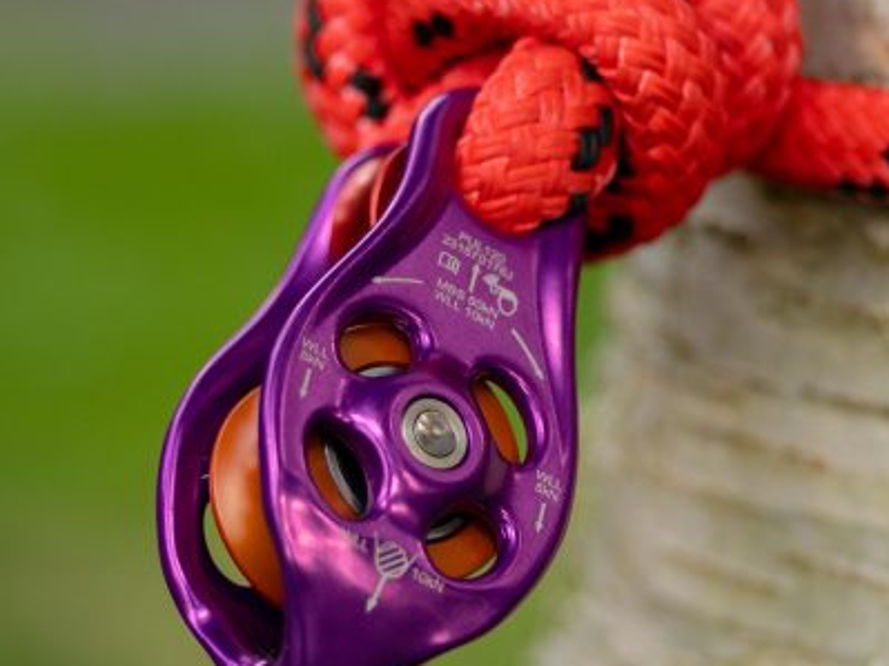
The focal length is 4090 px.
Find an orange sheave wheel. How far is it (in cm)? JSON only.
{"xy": [243, 500], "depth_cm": 58.3}
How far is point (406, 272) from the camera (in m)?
0.59
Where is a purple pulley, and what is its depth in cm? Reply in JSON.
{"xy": [384, 442], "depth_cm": 57.6}
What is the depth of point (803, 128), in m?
0.64
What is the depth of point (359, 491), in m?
0.58
